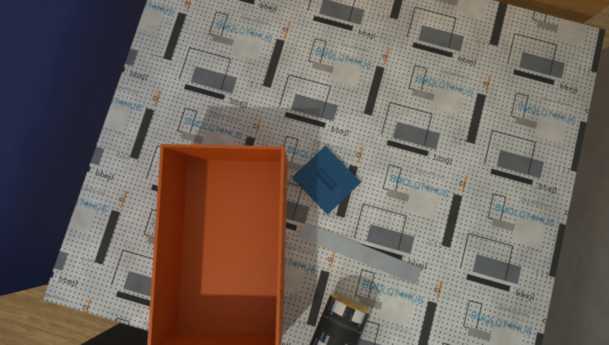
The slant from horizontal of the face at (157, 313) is 90 degrees.
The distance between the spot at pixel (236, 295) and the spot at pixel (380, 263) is 0.270 m.
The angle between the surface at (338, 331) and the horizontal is 9 degrees.
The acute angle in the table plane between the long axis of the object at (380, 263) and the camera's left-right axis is 22 degrees.
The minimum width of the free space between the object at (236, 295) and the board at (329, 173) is 0.009 m.
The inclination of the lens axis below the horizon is 83 degrees.
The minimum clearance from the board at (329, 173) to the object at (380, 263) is 0.028 m.
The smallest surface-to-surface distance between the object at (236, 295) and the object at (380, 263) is 0.027 m.
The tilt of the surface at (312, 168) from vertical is 89 degrees.
